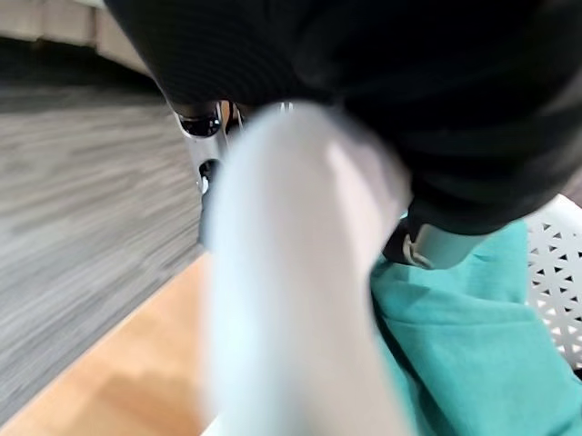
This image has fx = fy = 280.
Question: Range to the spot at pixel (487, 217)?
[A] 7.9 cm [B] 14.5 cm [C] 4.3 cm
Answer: [A] 7.9 cm

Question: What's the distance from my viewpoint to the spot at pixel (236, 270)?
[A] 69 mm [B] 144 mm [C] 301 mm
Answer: [A] 69 mm

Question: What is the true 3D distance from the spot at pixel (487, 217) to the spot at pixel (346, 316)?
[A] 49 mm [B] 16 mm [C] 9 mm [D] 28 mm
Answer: [A] 49 mm

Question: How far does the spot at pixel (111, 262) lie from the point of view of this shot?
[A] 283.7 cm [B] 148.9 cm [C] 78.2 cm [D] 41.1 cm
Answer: [C] 78.2 cm

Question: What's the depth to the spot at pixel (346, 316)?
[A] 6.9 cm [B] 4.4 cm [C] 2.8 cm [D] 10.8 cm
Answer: [A] 6.9 cm

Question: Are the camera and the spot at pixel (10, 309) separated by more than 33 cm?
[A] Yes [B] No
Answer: [A] Yes

